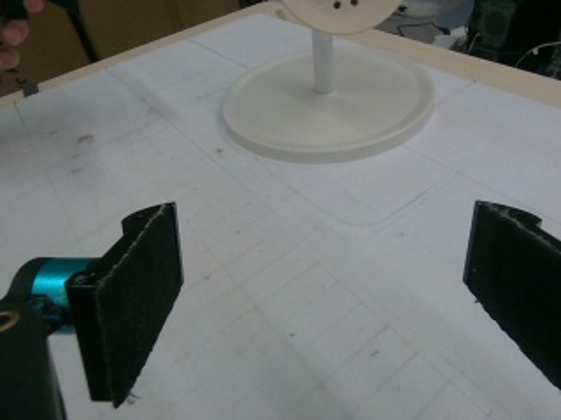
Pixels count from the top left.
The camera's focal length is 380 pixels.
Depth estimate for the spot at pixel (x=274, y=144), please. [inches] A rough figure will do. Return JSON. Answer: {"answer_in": 13}
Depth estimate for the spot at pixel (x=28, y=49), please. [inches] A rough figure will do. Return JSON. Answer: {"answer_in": 63}
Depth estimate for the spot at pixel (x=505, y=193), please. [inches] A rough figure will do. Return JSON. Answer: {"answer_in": 10}
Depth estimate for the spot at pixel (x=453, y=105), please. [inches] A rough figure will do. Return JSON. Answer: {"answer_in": 14}
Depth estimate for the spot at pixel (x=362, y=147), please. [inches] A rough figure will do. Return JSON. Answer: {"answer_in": 12}
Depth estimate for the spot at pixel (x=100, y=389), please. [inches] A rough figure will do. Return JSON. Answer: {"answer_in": 3}
